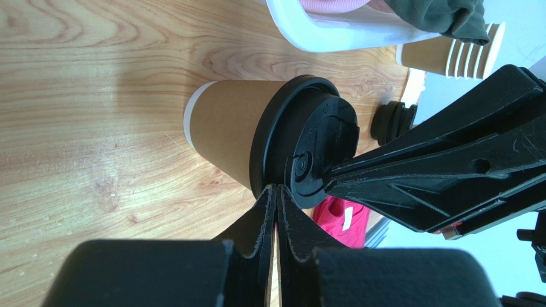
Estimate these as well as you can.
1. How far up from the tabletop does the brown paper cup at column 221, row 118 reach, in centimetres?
About 7.5 centimetres
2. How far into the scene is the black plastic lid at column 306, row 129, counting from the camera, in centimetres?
About 14.9 centimetres
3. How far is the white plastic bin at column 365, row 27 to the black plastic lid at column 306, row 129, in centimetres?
About 7.1 centimetres
